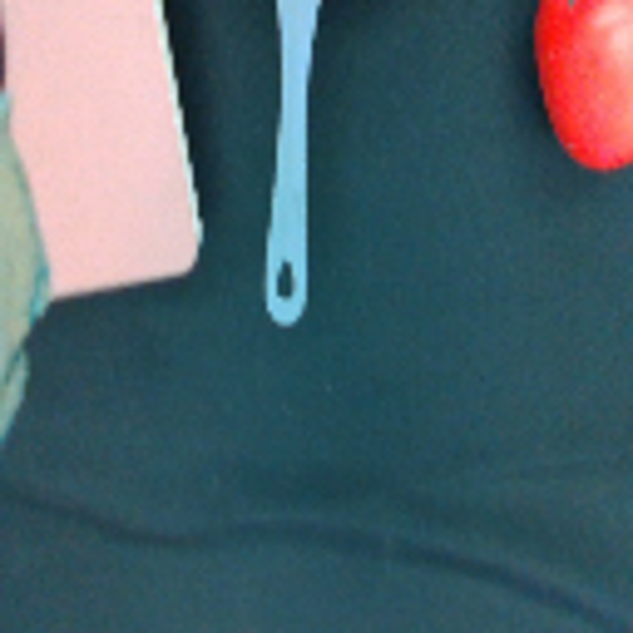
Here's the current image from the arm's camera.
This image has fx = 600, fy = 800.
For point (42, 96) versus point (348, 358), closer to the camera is point (42, 96).
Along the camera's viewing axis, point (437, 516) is 12.7 in out.
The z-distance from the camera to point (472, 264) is 11.1 in.
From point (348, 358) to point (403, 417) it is 1.5 in.
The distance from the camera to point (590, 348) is 12.0 in.
